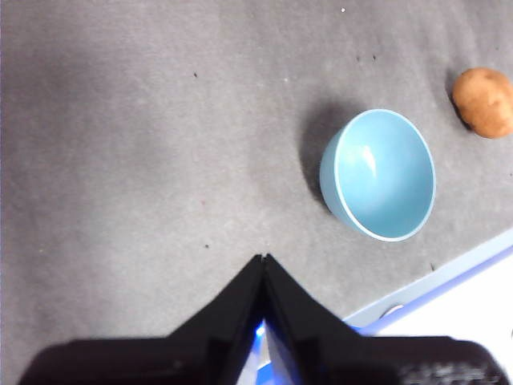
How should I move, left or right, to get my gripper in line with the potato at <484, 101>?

right

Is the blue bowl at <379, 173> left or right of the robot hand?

right

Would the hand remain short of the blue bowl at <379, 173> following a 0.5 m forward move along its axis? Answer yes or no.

No

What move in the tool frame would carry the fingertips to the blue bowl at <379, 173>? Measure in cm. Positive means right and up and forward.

12, -4, 26

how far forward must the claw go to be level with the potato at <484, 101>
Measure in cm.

34

